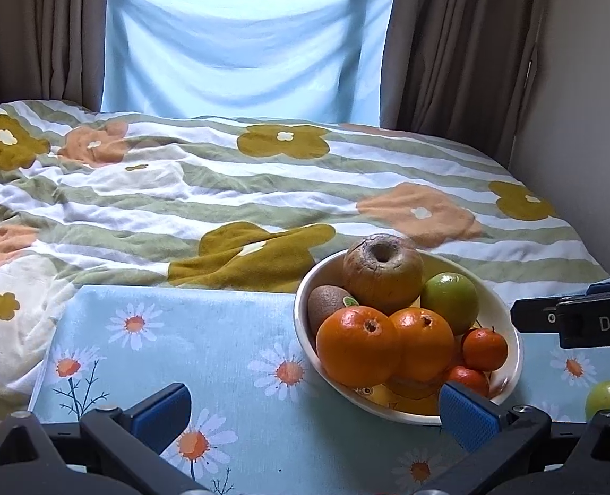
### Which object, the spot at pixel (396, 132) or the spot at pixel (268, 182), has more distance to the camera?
the spot at pixel (396, 132)

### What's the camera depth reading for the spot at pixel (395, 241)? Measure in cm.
Maybe 33.5 centimetres.

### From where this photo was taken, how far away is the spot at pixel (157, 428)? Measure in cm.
Approximately 11.1 centimetres.

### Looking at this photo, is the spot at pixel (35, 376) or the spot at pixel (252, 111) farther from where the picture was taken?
The spot at pixel (252, 111) is the more distant one.

